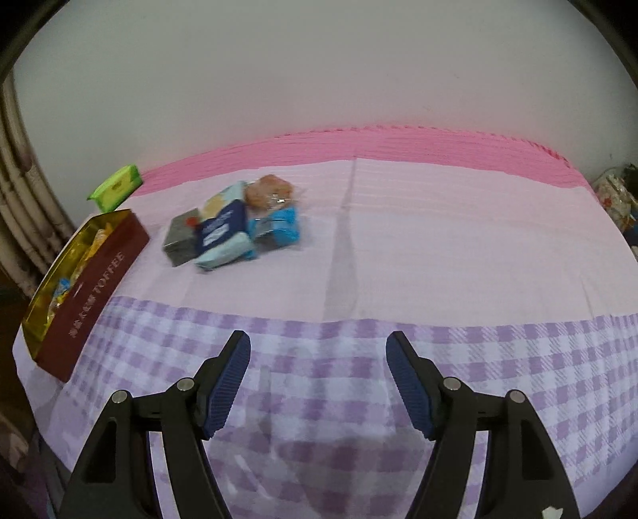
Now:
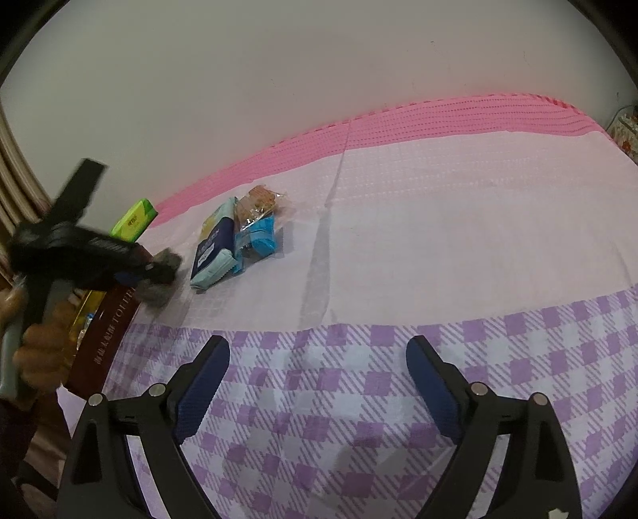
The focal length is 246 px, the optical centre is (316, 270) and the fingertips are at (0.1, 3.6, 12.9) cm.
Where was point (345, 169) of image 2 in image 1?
[359, 177]
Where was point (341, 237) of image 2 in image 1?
[361, 240]
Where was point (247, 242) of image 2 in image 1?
[269, 229]
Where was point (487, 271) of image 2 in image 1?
[485, 290]
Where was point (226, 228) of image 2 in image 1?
[239, 210]
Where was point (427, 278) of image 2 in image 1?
[438, 288]
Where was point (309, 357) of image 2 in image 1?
[339, 347]
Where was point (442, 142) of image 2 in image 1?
[448, 171]
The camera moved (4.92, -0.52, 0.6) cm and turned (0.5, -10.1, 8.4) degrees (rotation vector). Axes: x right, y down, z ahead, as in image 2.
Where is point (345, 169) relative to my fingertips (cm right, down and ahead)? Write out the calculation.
Same point in image 1: (359, 177)
Lens distortion: small
Without the rotation = (359, 177) rotated by (-0.5, 10.1, -8.4) degrees = (390, 167)
Parallax in x = 390 - 345 = 45 px
Pixels from centre = 390 - 316 = 74 px
Depth = (focal length · move right - pixels from centre · move ahead) / parallax = (246 · 4.92 - 74 · 0.6) / 45 = (1210.32 - 44.4) / 45 = 1165.92 / 45 = 25.9 cm
Right of the camera ≈ 3.2 cm
Down from the camera ≈ -11.3 cm
Offset = (right, down, depth) - fingertips = (3.2, -11.3, 25.9) - (0.1, 3.6, 12.9) = (3.1, -14.9, 13.0) cm
Between the fingers? no
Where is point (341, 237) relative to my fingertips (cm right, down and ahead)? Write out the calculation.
Same point in image 1: (361, 240)
Lens distortion: small
Without the rotation = (361, 240) rotated by (-0.5, 10.1, -8.4) degrees = (402, 231)
Parallax in x = 402 - 341 = 61 px
Pixels from centre = 402 - 316 = 86 px
Depth = (focal length · move right - pixels from centre · move ahead) / parallax = (246 · 4.92 - 86 · 0.6) / 61 = (1210.32 - 51.6) / 61 = 1158.72 / 61 = 19.0 cm
Right of the camera = (x - centre x) · depth / focal length = (341 - 316) · 19.0 / 246 = 1.9 cm
Down from the camera = (y - centre y) · depth / focal length = (237 - 270) · 19.0 / 246 = -2.5 cm
Offset = (right, down, depth) - fingertips = (1.9, -2.5, 19.0) - (0.1, 3.6, 12.9) = (1.8, -6.1, 6.1) cm
Between the fingers? no
